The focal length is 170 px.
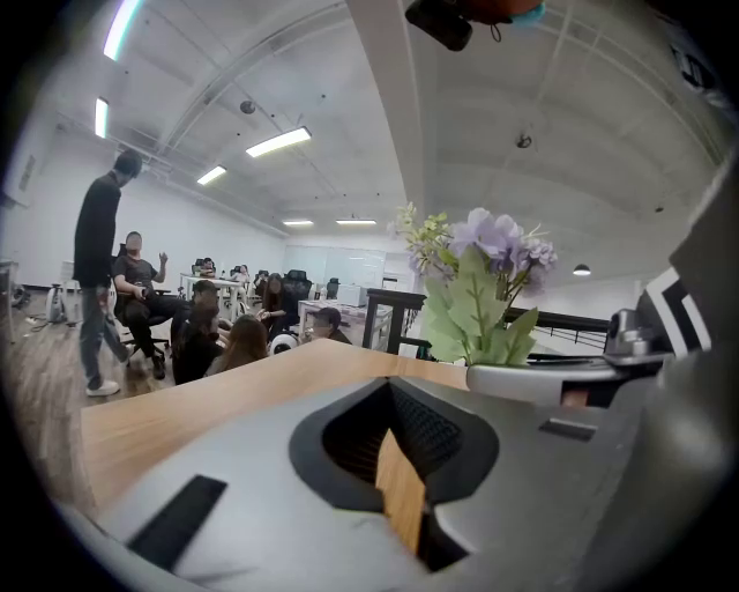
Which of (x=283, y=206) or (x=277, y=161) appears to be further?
(x=283, y=206)

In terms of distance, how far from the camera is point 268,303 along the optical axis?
2028 millimetres

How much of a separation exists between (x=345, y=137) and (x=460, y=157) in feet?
6.64

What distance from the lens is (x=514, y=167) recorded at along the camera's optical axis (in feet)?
7.16

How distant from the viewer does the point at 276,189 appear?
166.34 inches

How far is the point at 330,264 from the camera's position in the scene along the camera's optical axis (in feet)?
17.88

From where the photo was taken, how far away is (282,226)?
18.595 feet

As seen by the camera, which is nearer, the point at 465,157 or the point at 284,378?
the point at 284,378

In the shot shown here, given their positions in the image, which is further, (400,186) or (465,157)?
(400,186)

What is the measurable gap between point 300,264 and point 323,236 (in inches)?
48.46

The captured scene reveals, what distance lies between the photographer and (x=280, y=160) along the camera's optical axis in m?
3.02

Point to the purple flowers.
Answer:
(479, 279)

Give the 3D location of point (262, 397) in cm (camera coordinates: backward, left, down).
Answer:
(-26.8, 22.0, 19.6)

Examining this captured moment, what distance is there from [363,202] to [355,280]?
7.641ft

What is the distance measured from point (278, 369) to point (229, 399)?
0.17 metres

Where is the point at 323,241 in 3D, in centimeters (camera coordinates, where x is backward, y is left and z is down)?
(-550.4, 180.8, -175.6)

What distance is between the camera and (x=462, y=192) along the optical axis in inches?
131.60

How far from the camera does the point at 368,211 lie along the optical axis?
5131 mm
